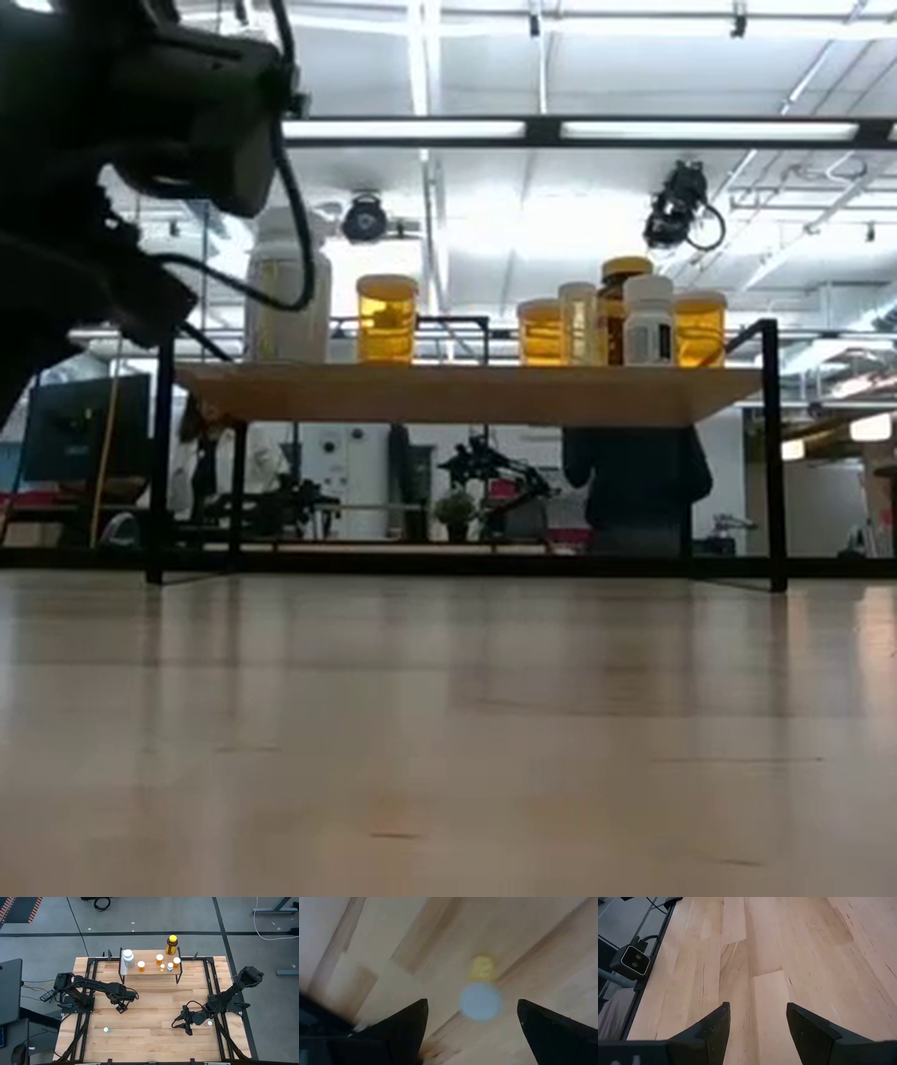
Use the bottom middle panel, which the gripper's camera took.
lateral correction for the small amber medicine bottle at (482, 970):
Right
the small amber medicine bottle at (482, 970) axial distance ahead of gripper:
5 centimetres
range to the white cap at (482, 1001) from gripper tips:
1 centimetre
